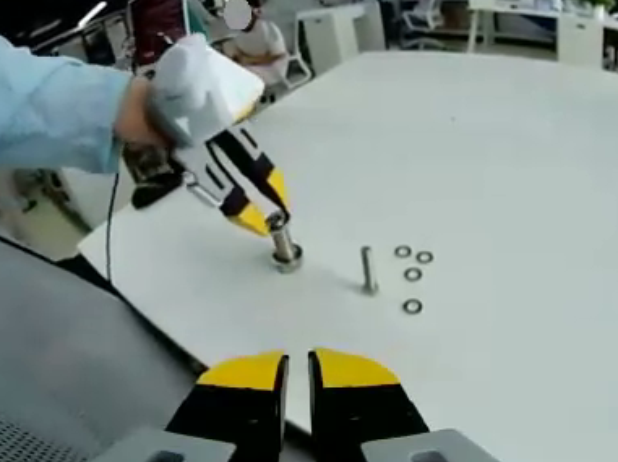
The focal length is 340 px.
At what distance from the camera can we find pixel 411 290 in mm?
337

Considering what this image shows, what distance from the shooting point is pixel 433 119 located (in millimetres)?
626

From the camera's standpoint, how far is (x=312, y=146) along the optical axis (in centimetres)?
63.7

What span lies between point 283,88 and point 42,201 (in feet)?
8.627

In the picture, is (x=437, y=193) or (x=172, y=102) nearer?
(x=172, y=102)

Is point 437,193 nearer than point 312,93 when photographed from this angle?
Yes

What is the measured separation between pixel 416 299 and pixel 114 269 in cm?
42.0

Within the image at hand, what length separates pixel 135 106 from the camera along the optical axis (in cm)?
25.4

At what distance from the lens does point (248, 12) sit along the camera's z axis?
83.78 inches

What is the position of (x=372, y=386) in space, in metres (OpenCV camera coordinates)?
(0.017, 0.042, 0.085)

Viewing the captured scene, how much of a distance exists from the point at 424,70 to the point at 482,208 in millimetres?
671

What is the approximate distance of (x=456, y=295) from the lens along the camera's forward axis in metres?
0.317

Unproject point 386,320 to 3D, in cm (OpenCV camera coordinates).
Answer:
(7.5, 8.6, 31.7)

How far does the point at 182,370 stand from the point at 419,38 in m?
4.553

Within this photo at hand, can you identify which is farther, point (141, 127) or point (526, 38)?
point (526, 38)

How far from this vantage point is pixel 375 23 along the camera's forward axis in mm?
3450

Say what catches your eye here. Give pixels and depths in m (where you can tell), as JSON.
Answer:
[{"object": "grey mesh chair", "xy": [13, 410]}, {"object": "stud", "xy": [370, 269], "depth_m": 0.331}]

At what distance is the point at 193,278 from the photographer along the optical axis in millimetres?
416
